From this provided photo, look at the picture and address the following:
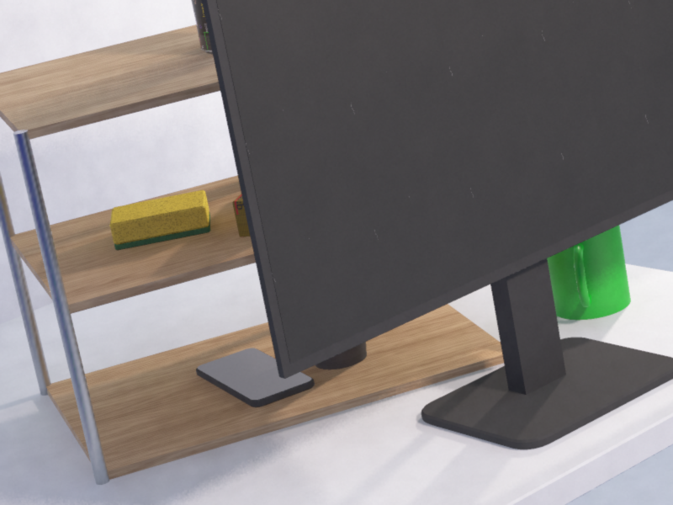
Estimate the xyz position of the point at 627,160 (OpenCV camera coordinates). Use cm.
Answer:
(28.7, -9.1, 218.6)

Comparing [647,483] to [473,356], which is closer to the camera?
[473,356]

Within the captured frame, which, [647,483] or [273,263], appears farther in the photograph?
[647,483]

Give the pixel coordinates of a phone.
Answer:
(253, 378)

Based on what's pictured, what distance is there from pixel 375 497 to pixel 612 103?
0.459m

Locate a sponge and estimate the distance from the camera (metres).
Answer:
(160, 220), 2.251 metres

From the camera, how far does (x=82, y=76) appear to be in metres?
2.249

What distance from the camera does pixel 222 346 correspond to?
2.453 m

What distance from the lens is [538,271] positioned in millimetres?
2144

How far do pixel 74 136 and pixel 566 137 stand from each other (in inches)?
32.24

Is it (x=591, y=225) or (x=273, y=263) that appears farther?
(x=591, y=225)

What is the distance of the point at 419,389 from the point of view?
2.248 m

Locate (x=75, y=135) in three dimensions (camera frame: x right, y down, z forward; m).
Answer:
(-0.322, -0.145, 2.742)

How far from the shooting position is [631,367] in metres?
2.172

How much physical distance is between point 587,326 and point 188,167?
719 millimetres

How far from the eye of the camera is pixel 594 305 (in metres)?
2.342

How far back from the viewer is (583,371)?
2184 millimetres

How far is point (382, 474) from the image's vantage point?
6.764 feet

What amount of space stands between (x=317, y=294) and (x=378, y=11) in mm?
256
